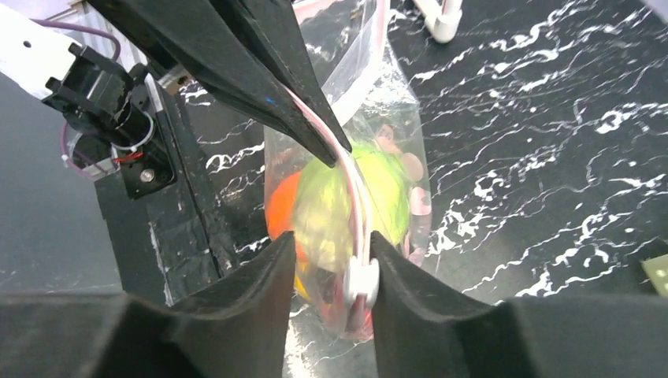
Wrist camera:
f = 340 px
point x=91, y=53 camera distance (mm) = 379
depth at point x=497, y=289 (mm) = 394
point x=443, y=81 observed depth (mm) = 495
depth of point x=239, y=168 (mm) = 474
